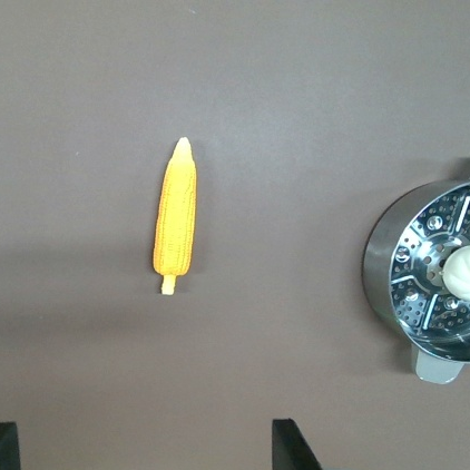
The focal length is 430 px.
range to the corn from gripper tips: 16.5 in
